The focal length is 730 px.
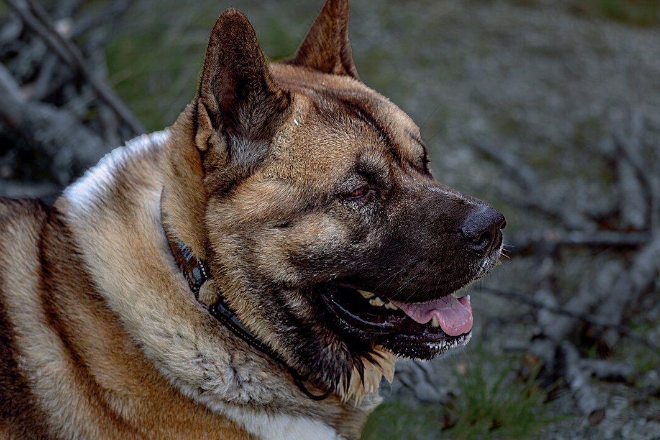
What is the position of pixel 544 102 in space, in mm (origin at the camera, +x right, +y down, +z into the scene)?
(1953, -1065, 6603)

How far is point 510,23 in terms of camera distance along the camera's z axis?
7824 mm

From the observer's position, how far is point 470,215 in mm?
2643

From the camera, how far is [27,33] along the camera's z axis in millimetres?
5437

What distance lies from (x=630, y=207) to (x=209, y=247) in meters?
3.34

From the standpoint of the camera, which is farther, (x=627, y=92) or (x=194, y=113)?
(x=627, y=92)

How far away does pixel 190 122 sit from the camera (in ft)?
8.73

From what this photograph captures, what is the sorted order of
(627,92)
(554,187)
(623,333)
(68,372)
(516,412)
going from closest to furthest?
1. (68,372)
2. (516,412)
3. (623,333)
4. (554,187)
5. (627,92)

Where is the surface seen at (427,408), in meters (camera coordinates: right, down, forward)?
(0.46, 0.88, 3.38)

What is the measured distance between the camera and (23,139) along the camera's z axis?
4.46 meters

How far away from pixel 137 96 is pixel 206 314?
124 inches

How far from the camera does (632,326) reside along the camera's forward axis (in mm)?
3933

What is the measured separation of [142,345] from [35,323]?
37cm

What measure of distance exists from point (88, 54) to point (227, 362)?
3.75m

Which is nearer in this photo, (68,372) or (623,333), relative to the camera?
(68,372)

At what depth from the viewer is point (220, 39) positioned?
94.5 inches

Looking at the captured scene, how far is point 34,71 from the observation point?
5.25 m

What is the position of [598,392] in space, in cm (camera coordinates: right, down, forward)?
(129, 83, 348)

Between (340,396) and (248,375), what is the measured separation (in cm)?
42

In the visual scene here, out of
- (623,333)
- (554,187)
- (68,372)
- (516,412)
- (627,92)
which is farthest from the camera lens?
(627,92)

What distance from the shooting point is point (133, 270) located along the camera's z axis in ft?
8.63

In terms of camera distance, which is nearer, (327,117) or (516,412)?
(327,117)

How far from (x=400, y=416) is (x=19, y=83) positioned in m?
3.71
